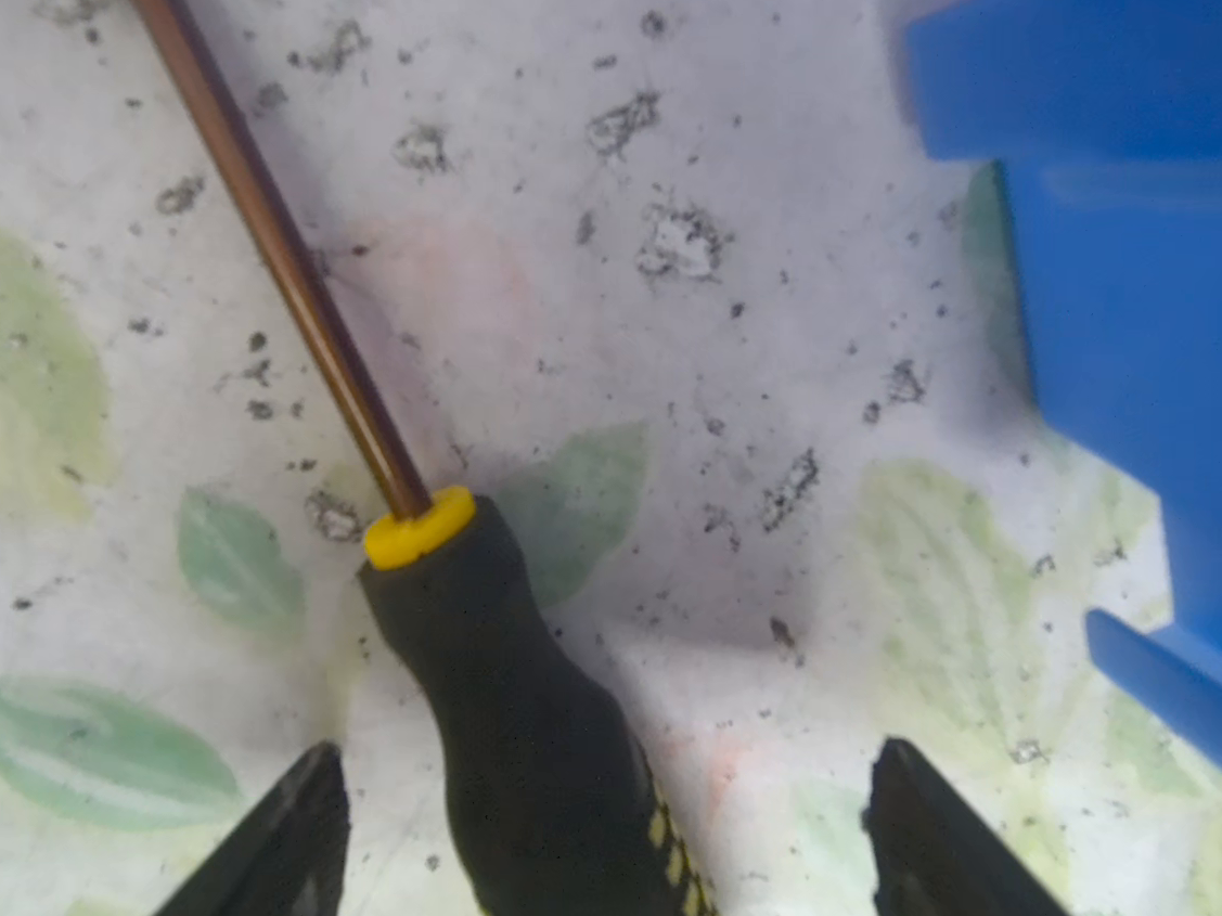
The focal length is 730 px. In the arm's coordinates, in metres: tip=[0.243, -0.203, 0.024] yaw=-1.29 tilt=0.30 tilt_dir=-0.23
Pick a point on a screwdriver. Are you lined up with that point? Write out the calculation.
Screwdriver: at (577, 861)
Where the gripper would land: (613, 801)
Gap right in the picture ≈ -0.006 m
Gap up in the picture ≈ 0.001 m
Picture right, in the arm's axes = (cos(yaw), sin(yaw)) = (cos(-1.29), sin(-1.29)) = (0.277, -0.961)
Picture up, in the arm's axes = (-sin(yaw), cos(yaw)) = (0.961, 0.277)
Move = gap right × picture right + gap up × picture up = -0.006 × (0.277, -0.961) + 0.001 × (0.961, 0.277) = (-0.001, 0.006) m
New position = tip + move = (0.243, -0.203) + (-0.001, 0.006) = (0.242, -0.197) m
Distance to move = √((-0.001)² + 0.006²) = 0.006 m
Lined up (within 0.02 m)? 0.006 < 0.02, so yes
